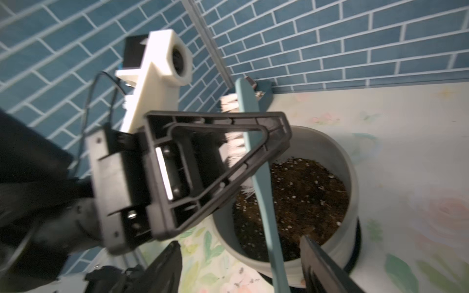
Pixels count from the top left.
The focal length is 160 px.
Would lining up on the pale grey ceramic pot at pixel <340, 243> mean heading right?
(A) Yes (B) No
(A) Yes
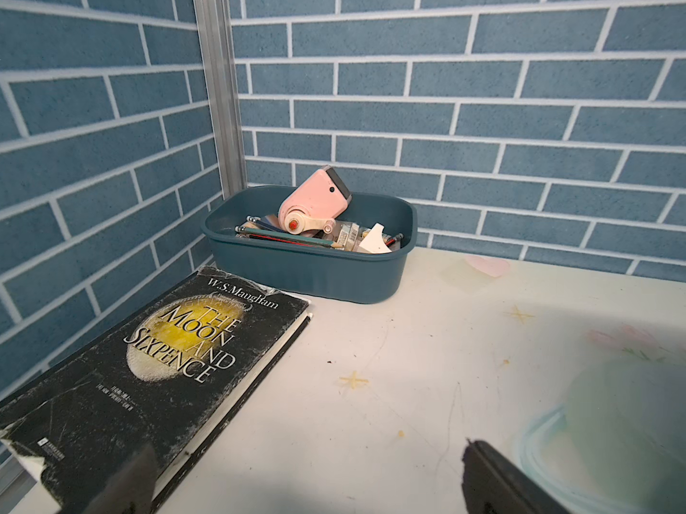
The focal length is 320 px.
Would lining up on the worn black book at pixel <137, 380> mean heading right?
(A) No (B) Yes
(A) No
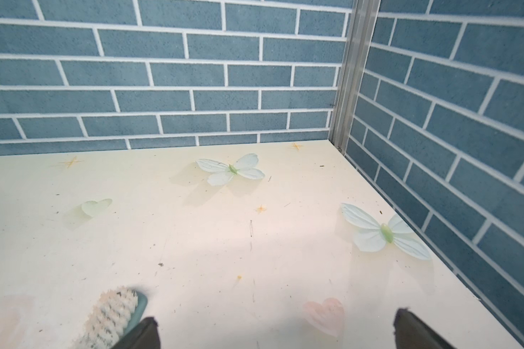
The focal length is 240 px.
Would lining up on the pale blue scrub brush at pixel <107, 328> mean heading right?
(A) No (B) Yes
(A) No
